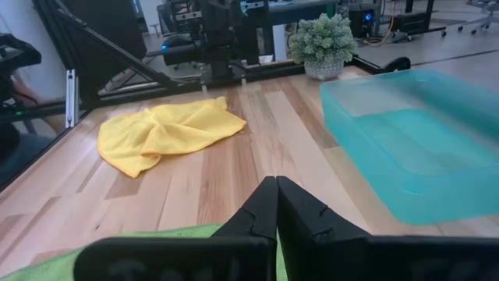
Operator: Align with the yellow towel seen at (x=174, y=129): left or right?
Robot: Left.
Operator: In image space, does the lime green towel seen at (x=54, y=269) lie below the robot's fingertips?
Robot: Yes.
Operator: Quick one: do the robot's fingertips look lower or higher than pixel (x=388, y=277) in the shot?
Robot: In the shot, the robot's fingertips appear higher than pixel (x=388, y=277).
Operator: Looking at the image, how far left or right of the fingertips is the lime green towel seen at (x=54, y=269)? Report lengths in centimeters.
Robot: Approximately 20.7 centimeters left.
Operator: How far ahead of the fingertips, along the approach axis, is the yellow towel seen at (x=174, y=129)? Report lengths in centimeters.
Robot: Still 32.0 centimeters.
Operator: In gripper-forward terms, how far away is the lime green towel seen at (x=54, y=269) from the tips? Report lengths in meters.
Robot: Roughly 0.094 meters.
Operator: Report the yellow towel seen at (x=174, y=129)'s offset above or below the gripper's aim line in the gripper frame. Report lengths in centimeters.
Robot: You'd move 7.7 centimeters down.
